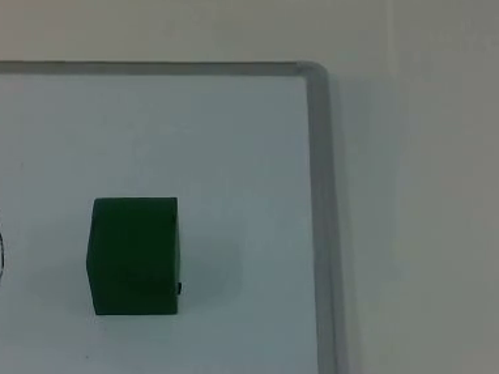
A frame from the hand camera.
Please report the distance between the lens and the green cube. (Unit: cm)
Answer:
44.7 cm
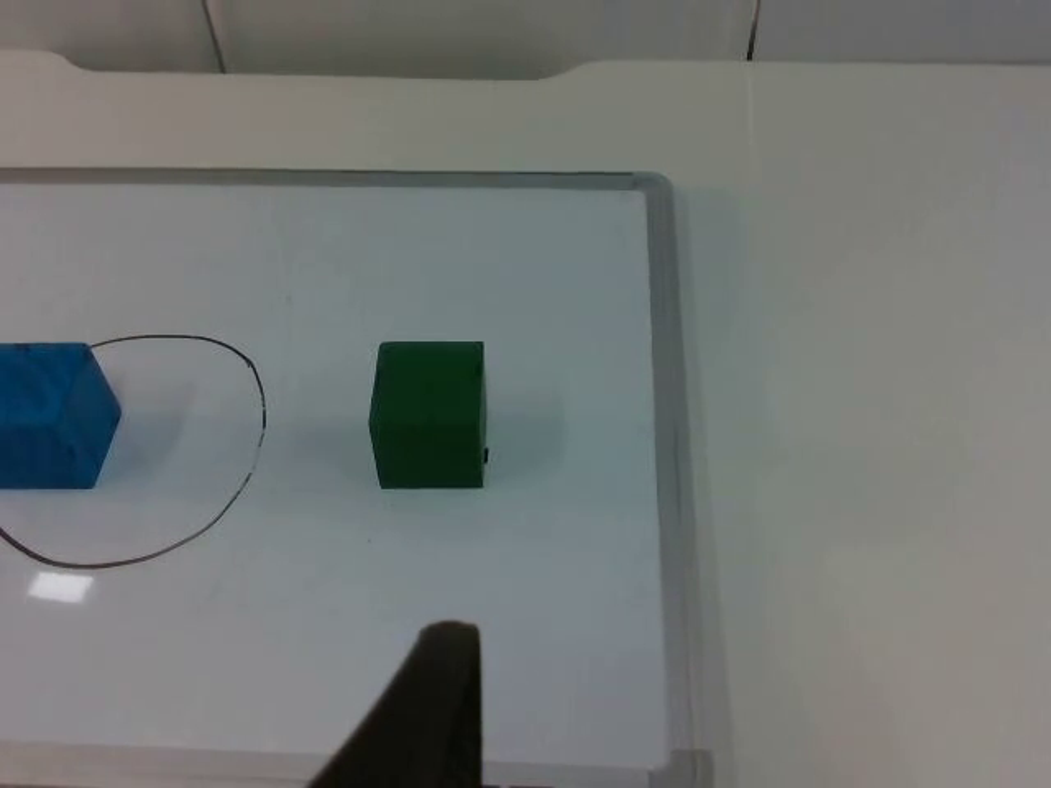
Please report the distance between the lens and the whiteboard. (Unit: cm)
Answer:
42.5 cm
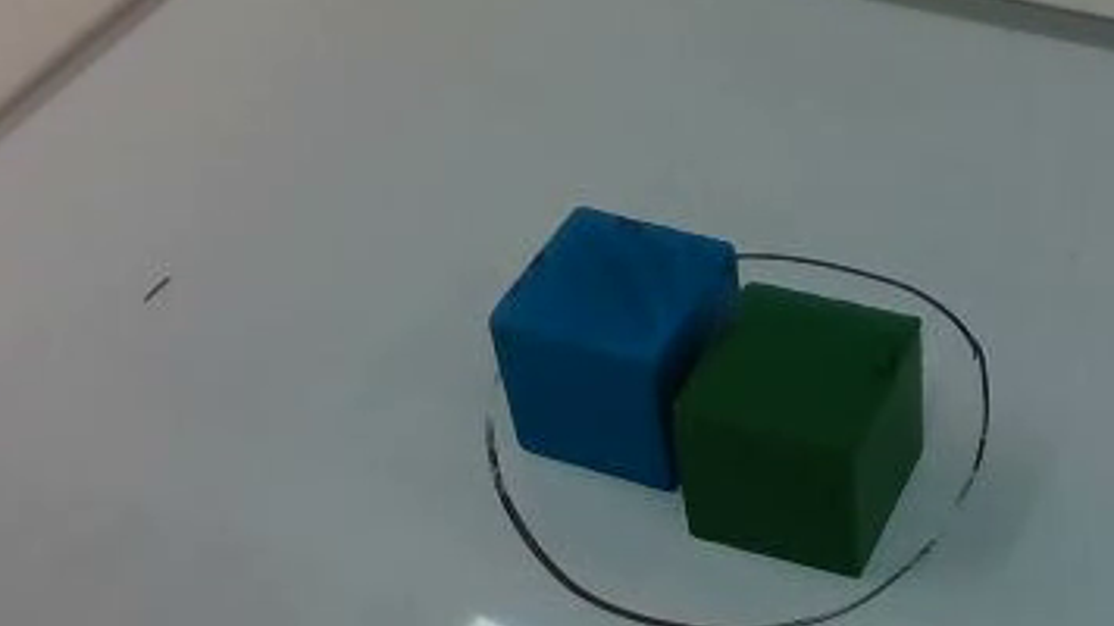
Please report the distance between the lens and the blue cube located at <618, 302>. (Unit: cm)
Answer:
49.7 cm
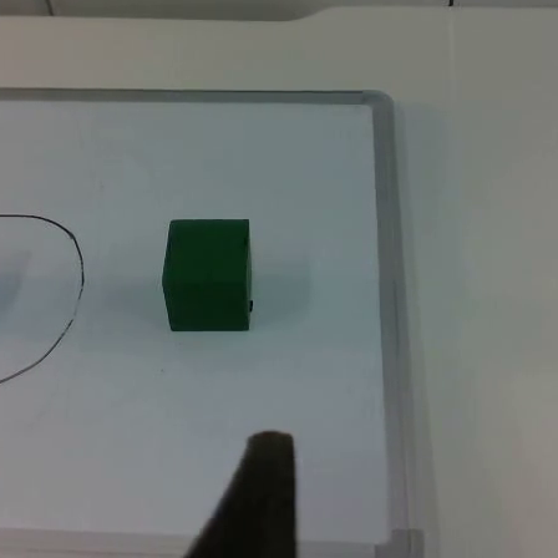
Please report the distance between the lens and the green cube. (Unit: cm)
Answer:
44.3 cm
